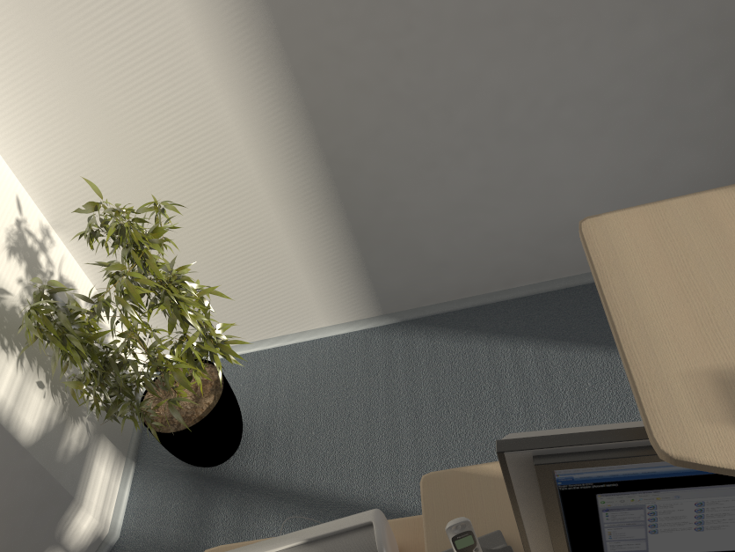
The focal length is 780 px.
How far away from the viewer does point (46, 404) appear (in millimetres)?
2565

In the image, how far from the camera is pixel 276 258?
9.71ft

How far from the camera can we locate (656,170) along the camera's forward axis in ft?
8.95

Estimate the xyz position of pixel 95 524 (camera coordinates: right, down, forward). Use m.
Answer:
(-0.96, 0.87, 2.71)

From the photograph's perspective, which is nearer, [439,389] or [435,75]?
[435,75]

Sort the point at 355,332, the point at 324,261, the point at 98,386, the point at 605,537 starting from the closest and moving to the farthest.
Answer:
the point at 605,537
the point at 98,386
the point at 324,261
the point at 355,332

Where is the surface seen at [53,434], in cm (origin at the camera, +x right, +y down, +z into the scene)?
(-105, 53, 257)

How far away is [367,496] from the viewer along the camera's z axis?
2629 millimetres

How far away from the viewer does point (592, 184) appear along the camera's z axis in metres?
2.76

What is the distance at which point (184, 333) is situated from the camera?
2580 millimetres

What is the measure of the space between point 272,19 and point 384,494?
1561 millimetres

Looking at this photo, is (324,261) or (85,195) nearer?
(85,195)

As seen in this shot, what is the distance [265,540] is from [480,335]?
1452 millimetres

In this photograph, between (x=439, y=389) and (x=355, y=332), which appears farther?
(x=355, y=332)

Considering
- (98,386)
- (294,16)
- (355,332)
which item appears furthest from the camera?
(355,332)

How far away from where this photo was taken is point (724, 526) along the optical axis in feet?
3.85

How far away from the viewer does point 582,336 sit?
2.87 m

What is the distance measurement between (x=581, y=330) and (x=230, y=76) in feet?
5.04

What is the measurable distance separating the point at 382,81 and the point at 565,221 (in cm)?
89

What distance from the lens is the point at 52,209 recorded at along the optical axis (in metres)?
2.77

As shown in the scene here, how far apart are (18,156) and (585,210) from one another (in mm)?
1990

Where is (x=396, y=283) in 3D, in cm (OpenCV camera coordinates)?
(11, 3, 306)

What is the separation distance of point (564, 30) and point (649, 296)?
157 centimetres
